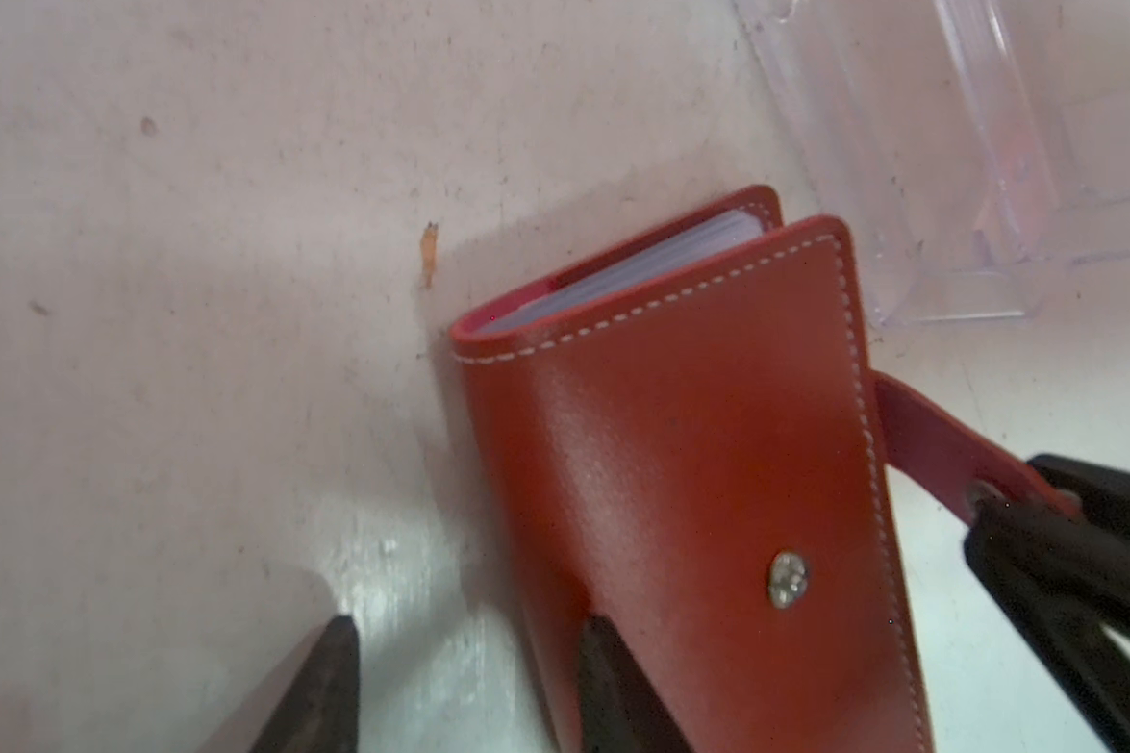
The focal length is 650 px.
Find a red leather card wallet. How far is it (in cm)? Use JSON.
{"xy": [690, 473], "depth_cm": 10.0}
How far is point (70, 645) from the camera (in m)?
0.08
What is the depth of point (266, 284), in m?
0.09
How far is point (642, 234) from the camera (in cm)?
12.2
